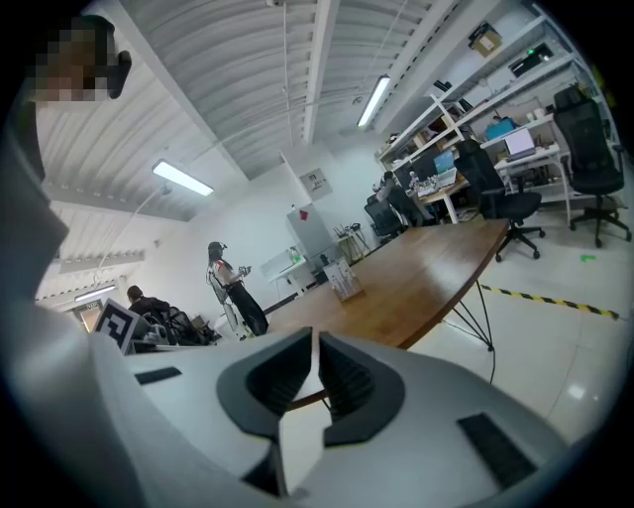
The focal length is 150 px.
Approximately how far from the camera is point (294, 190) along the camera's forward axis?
3006 millimetres

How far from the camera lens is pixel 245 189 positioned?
9.557 feet

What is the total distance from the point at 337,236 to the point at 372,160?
216.5 centimetres

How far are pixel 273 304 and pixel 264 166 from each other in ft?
9.914

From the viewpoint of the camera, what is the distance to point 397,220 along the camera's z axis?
8.831 ft

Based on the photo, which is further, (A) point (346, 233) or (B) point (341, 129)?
(B) point (341, 129)

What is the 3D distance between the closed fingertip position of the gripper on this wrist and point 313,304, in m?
0.587

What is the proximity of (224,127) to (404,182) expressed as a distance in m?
3.525

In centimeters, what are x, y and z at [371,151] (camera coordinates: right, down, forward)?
(138.0, -249.1, 319.2)

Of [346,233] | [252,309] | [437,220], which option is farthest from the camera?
[346,233]

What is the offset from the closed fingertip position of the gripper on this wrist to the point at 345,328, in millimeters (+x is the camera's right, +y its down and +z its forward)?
(87, 162, 280)

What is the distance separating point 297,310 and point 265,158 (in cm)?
327.3

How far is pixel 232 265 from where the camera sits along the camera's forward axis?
291.8cm

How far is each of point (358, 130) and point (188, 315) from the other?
6288mm

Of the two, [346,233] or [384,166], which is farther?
[384,166]

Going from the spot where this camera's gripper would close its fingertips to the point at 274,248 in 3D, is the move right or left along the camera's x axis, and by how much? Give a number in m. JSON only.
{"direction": "left", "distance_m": 0.838}

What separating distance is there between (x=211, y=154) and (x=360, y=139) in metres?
3.314

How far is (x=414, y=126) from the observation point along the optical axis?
185.6cm

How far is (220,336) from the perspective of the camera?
114.15 inches

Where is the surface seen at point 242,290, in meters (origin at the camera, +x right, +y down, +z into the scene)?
(-1.028, 0.534, 1.923)

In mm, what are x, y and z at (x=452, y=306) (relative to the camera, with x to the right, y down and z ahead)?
(303, 121, 255)

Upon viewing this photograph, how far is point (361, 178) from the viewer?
122.75 inches

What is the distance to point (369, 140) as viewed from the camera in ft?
10.490

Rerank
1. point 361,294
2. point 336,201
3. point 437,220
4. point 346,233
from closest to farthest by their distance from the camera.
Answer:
point 361,294
point 437,220
point 346,233
point 336,201

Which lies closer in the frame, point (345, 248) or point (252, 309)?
point (252, 309)

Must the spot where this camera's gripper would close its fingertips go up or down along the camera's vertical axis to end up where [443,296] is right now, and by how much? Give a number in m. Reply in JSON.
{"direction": "down", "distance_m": 0.052}

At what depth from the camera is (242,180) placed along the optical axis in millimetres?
2881
